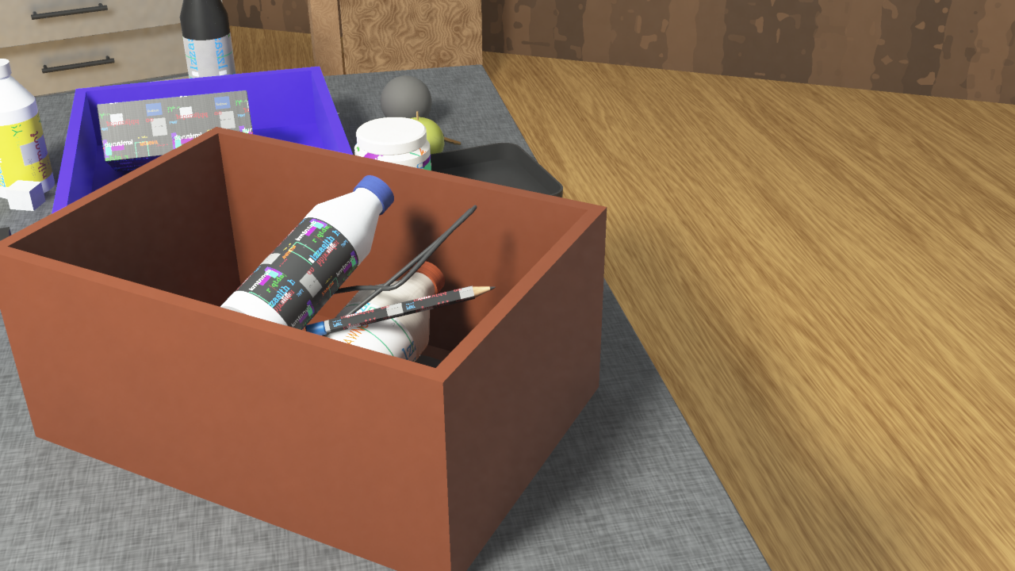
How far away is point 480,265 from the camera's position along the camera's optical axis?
917mm

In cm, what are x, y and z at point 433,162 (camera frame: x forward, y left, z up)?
(130.7, 8.8, 14.7)

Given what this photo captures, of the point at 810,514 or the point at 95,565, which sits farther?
the point at 810,514

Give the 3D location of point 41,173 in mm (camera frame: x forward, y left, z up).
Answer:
(1263, 535, 129)

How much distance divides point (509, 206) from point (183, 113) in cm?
53.7

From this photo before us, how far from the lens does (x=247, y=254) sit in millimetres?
1038

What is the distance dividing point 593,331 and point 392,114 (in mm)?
618

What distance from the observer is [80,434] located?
2.788 ft

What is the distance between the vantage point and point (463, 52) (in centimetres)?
362.9

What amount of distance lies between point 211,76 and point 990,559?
1450 millimetres

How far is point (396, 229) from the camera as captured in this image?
3.087ft

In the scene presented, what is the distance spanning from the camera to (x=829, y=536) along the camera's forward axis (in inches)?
73.99

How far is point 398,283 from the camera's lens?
814mm

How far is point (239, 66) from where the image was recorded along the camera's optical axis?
3999 millimetres

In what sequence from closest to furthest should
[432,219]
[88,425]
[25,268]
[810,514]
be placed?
[25,268] < [88,425] < [432,219] < [810,514]

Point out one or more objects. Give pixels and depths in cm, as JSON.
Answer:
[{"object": "bottle", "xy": [314, 258], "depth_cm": 79.5}, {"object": "block", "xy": [25, 195], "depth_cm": 122.4}]

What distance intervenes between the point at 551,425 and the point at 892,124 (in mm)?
2953

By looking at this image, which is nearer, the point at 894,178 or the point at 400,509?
the point at 400,509
